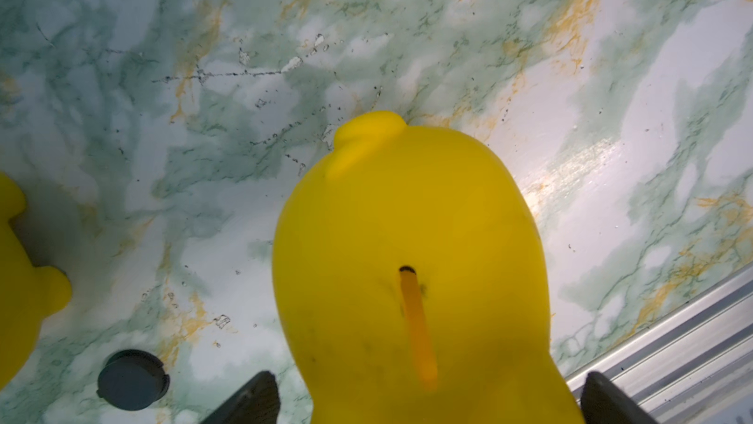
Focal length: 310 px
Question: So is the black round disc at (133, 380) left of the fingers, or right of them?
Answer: left

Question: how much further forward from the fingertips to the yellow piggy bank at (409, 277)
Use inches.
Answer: around 0.3 in

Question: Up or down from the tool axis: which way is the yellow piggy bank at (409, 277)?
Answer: up

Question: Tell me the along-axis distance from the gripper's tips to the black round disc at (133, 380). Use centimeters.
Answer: around 5.9 cm

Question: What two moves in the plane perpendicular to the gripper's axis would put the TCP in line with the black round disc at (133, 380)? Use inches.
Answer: 6.6 in left, then 3.0 in down

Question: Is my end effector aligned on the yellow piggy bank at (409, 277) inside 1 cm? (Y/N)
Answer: N

